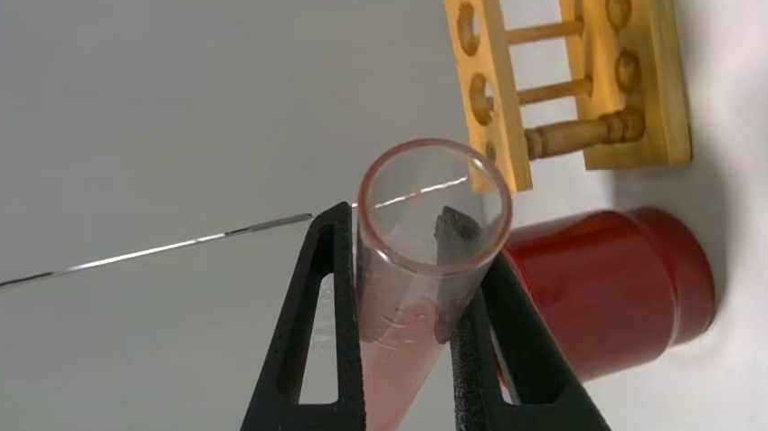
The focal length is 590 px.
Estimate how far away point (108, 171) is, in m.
0.422
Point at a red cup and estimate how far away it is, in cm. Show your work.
Location: (611, 266)
Edge pixels: (585, 214), (658, 355)
Apparent size = √((658 − 585)² + (355 − 214)²) = 159 px
Physical size ≈ 7.3 cm
Depth = focal length × physical size ÷ apparent size = 590 × 7.3 ÷ 159 = 27.1 cm
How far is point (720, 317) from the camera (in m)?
0.265
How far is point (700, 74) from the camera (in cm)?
24.4
